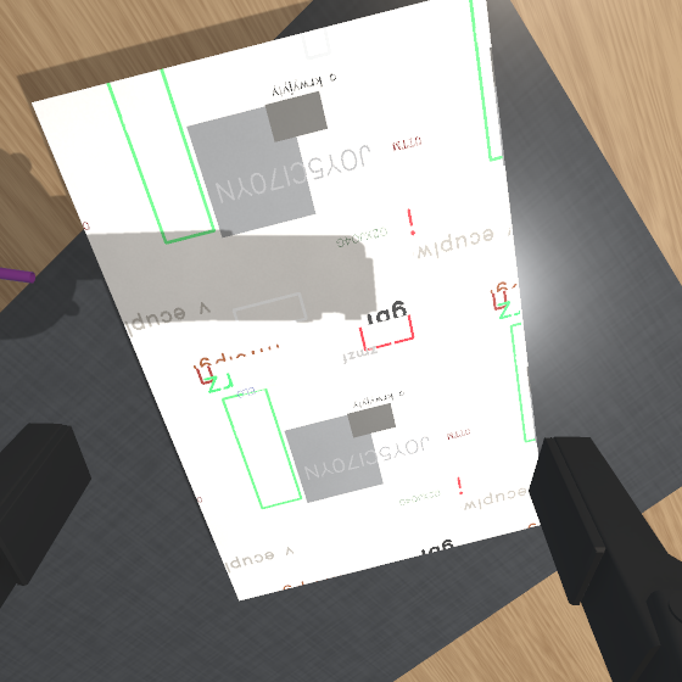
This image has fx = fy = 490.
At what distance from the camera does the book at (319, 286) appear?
165 millimeters
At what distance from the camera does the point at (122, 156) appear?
147 millimeters
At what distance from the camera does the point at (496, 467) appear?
195 millimeters
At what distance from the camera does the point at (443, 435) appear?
189 millimeters
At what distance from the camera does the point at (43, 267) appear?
188 millimeters
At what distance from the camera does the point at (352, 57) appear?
143 millimeters
